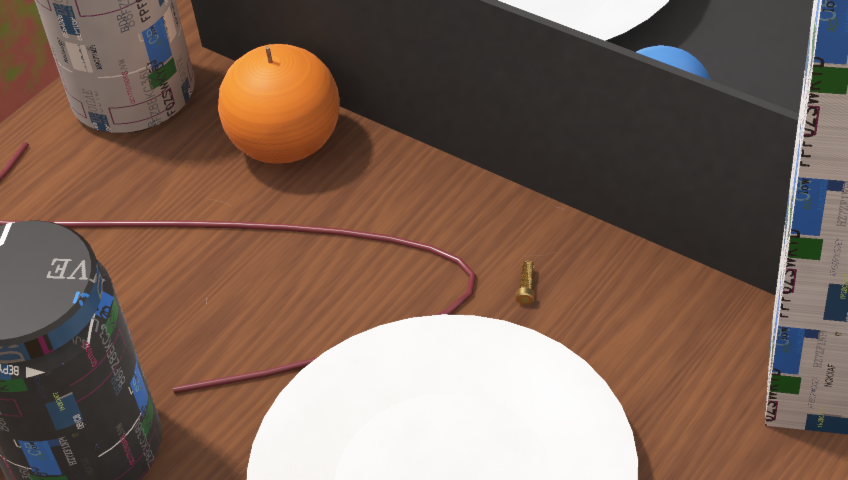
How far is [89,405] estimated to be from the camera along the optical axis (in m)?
0.678

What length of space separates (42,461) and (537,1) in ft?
1.373

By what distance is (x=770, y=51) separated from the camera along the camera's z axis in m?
0.901

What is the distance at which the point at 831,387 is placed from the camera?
70.1 centimetres

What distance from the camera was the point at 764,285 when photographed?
0.784 metres

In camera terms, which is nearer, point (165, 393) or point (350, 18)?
point (165, 393)

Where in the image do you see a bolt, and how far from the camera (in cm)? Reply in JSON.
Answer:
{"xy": [526, 284], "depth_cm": 79.3}

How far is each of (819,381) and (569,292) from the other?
5.72 inches

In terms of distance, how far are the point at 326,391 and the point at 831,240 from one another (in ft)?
0.826

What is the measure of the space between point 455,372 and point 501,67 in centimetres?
15.7

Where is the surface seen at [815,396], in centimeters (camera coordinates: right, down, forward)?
(17.6, 7.0, 70.8)

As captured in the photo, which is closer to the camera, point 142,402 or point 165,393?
point 142,402

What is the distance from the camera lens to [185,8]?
97.6cm

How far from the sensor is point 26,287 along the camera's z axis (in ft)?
2.153

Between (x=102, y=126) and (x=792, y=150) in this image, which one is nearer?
(x=792, y=150)

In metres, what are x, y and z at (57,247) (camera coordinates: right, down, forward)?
(-0.156, 0.003, 0.670)

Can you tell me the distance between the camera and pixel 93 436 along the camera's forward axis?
27.21 inches

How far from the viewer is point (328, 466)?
730 millimetres
